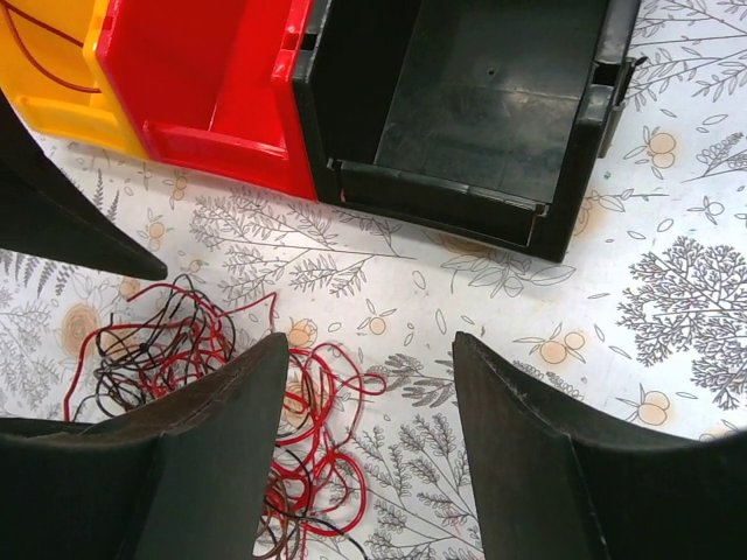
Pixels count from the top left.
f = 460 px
Q1. For someone facing the lens head-on, which arm, right or left, would have to reach across their body to touch the red plastic bin at (199, 70)? Answer in JSON.
A1. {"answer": "left"}

Q2. Is a small leftward camera yaw a good way to centre the yellow bin at (55, 110)? Answer in JSON.
A2. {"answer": "yes"}

